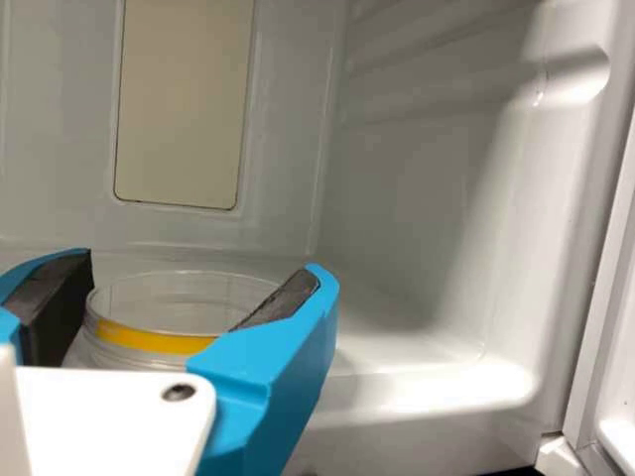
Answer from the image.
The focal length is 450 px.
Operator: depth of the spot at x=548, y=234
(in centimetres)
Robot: ~17.9 centimetres.
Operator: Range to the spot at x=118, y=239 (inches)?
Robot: ~13.9 inches.
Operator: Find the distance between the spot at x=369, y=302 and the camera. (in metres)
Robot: ~0.261 metres.
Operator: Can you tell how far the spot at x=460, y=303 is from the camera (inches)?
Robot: ~8.8 inches.
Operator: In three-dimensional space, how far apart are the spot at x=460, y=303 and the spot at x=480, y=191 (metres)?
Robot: ~0.056 metres.
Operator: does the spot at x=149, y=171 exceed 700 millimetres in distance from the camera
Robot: Nope.
